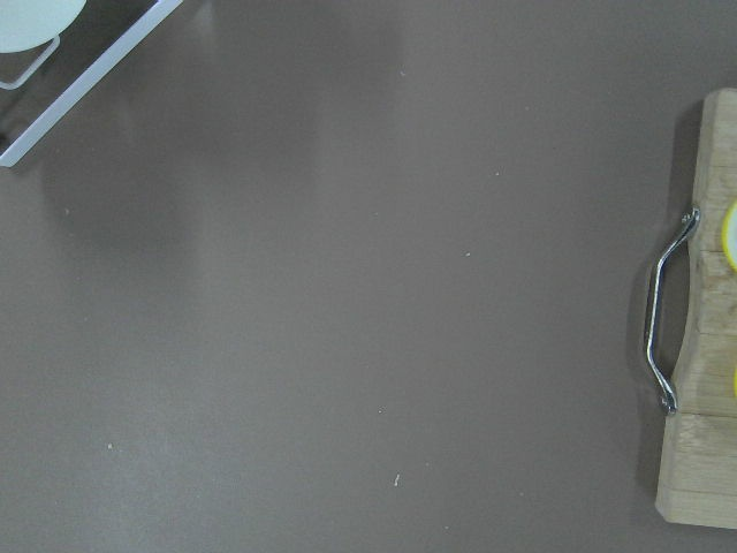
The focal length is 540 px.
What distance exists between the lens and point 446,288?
0.318 meters

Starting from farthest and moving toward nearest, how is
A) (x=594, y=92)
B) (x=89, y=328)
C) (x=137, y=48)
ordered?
(x=89, y=328) → (x=137, y=48) → (x=594, y=92)

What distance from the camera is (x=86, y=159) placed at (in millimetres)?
333

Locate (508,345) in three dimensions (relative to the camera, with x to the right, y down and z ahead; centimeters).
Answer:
(8.2, 3.9, 31.7)

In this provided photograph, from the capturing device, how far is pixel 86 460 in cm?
35.3

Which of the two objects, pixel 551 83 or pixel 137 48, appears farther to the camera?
pixel 137 48

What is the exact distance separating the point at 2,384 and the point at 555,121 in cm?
38.6

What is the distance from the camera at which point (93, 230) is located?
0.337 m

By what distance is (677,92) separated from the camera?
0.294m

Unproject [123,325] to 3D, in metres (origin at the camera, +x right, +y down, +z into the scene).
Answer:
(-0.156, 0.029, 0.341)

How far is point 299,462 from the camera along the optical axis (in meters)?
0.338

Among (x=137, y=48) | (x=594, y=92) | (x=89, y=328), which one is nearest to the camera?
(x=594, y=92)

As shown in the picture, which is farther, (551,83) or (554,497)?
(554,497)

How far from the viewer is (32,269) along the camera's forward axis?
0.344 m

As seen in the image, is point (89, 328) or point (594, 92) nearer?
point (594, 92)

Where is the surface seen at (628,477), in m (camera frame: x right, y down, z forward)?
(0.154, 0.118, 0.317)

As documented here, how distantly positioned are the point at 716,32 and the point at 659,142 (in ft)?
0.211

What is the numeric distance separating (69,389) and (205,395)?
92mm

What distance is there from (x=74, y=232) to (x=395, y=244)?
0.203 m

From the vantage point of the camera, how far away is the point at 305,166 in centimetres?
31.9

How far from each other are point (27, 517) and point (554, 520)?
348 millimetres

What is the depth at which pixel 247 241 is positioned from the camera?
32.7 centimetres

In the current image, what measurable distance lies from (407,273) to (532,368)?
9.3 cm
